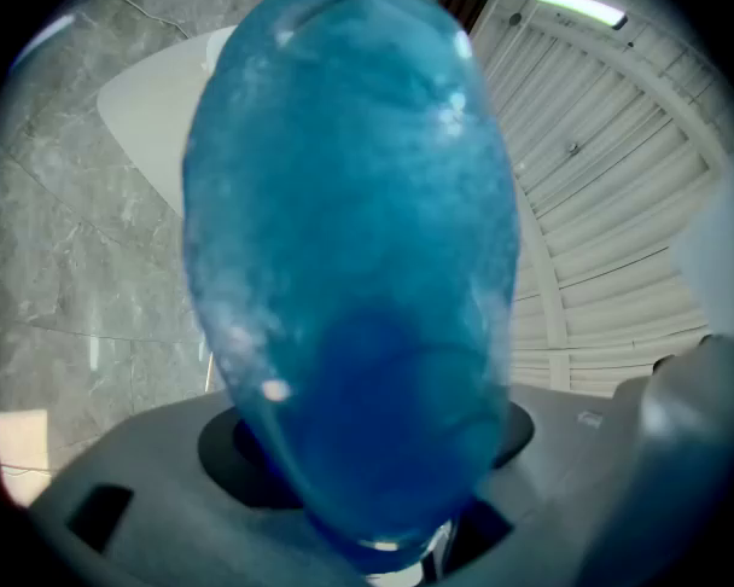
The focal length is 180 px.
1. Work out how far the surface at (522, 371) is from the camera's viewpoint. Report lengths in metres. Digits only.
1.61
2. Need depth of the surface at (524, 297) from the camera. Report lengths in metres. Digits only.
1.63
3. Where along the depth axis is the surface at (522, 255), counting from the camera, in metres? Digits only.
1.64
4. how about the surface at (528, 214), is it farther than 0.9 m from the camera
Yes
